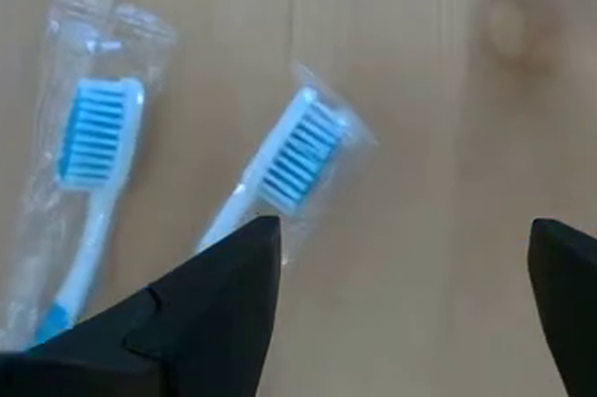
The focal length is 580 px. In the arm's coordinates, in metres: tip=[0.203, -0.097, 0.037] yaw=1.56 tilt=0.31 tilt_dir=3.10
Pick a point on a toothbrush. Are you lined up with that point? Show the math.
Toothbrush: pixel (292, 160)
Going straight down, the gripper lands at: (386, 204)
Error right in the image ≈ -0.024 m
Error up in the image ≈ 0.013 m
Image right, in the arm's axes = (cos(yaw), sin(yaw)) = (cos(1.56), sin(1.56)) = (0.011, 1.000)
Image up, in the arm's axes = (-sin(yaw), cos(yaw)) = (-1.000, 0.011)
Move = error right × image right + error up × image up = -0.024 × (0.011, 1.000) + 0.013 × (-1.000, 0.011) = (-0.013, -0.024) m
Goal = tip + move = (0.203, -0.097) + (-0.013, -0.024) = (0.190, -0.121) m
Distance to move = √((-0.013)² + (-0.024)²) = 0.027 m
Lined up (within 0.02 m)? 0.027 ≥ 0.02, so no
